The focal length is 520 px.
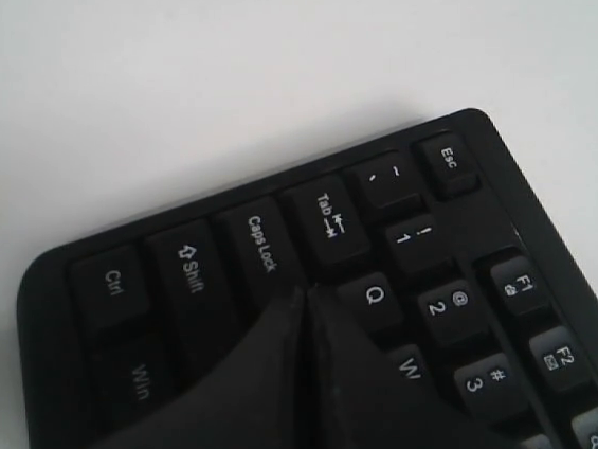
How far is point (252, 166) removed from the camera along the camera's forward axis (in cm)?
16.5

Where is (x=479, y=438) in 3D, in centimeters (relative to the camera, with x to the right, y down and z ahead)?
(2.0, 2.4, 5.9)

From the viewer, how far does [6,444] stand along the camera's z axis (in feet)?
0.440

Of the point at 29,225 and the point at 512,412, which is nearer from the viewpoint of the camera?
the point at 512,412

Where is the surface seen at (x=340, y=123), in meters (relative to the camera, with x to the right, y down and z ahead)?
(0.014, -0.034, 0.173)

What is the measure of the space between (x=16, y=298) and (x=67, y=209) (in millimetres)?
28

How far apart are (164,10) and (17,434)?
0.140 m

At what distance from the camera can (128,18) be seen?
7.16 inches

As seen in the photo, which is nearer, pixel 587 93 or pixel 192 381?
pixel 192 381

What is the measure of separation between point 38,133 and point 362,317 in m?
0.116

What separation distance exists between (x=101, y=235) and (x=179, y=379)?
43mm

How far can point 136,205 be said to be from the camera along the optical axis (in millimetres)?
158

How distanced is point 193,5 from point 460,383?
15.1cm

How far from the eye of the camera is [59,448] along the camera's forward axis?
12.1 cm

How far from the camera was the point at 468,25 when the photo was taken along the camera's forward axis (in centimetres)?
18.9

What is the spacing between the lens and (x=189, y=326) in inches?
5.00

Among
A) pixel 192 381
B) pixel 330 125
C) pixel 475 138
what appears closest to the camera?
pixel 192 381

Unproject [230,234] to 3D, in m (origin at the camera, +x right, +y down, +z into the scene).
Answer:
(-0.018, 0.003, 0.136)

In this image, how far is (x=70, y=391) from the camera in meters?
0.125

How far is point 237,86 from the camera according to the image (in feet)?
0.575

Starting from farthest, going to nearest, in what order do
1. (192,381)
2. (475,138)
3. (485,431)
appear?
(475,138) > (192,381) > (485,431)

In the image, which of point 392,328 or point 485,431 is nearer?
point 485,431
